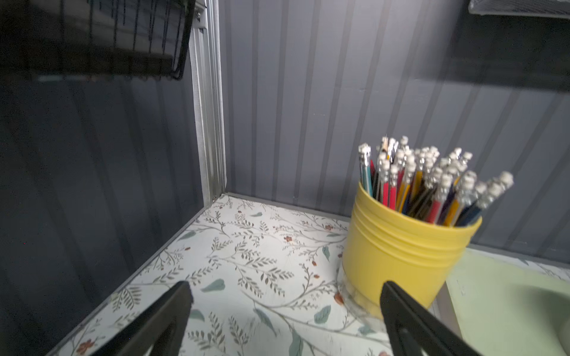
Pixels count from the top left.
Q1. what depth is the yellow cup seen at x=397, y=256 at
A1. It's about 18.9 centimetres away.

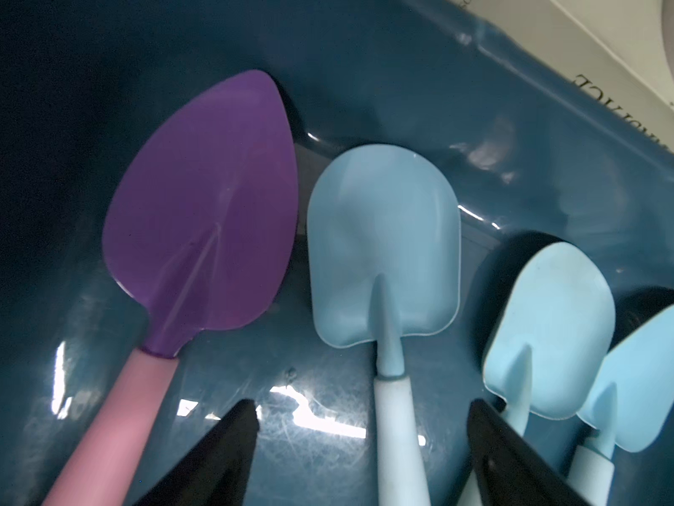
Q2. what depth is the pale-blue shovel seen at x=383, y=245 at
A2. It's about 12.8 centimetres away.

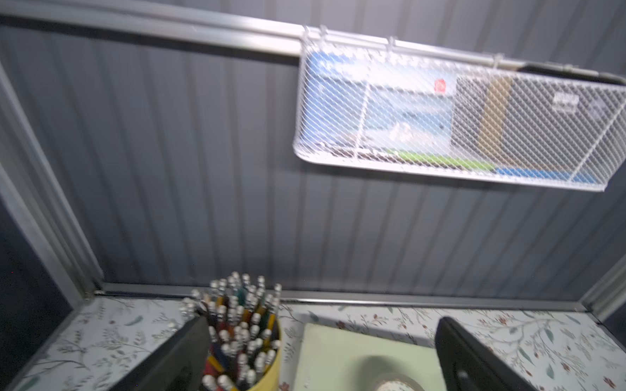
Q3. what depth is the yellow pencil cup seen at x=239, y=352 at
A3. It's about 25.7 centimetres away.

